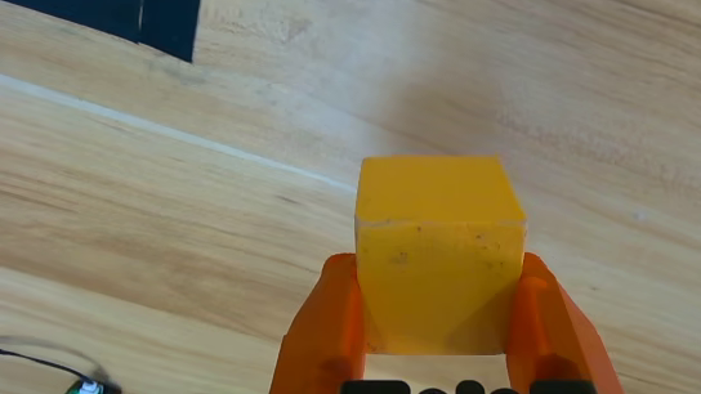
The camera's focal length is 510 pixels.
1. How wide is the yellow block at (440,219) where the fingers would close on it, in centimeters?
Roughly 4.1 centimeters.
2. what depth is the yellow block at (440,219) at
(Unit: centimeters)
Depth: 12.1 centimeters.
